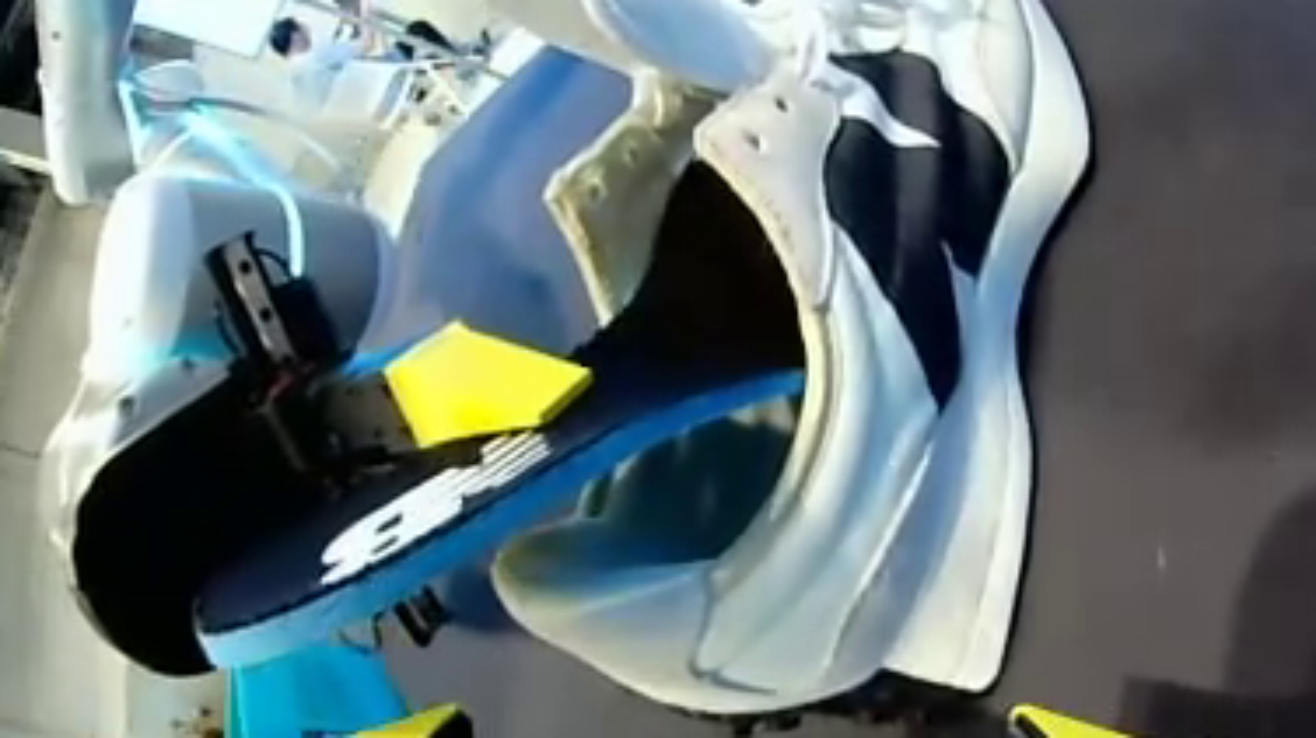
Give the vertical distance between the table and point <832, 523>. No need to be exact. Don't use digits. seven centimetres
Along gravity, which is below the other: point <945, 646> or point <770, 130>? point <945, 646>
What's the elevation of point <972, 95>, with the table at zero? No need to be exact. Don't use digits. four centimetres
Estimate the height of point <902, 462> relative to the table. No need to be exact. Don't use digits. six centimetres
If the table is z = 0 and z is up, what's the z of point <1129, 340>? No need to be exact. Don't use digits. zero centimetres
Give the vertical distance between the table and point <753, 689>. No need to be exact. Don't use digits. seven centimetres
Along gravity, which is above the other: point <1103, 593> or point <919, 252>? point <919, 252>
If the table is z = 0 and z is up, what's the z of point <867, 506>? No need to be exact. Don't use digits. six centimetres
